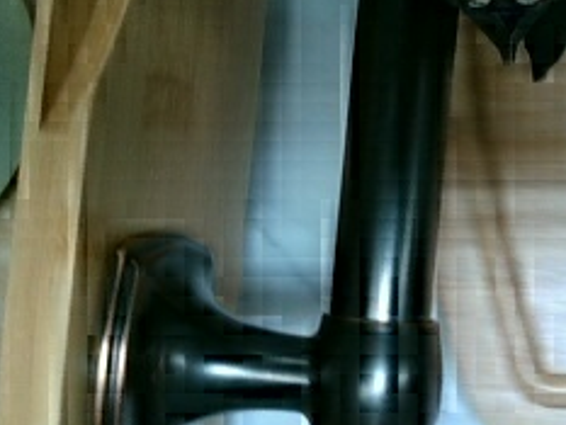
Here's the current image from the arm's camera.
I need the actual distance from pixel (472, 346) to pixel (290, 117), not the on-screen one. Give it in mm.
Around 93 millimeters.
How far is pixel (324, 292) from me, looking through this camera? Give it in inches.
About 9.6 inches from the camera.
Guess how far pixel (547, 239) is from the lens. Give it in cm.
21.1 centimeters or so.
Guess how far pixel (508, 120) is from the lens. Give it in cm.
21.5 centimeters from the camera.
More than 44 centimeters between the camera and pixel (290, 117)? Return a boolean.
false
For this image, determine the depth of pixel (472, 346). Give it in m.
It's roughly 0.214 meters from the lens.
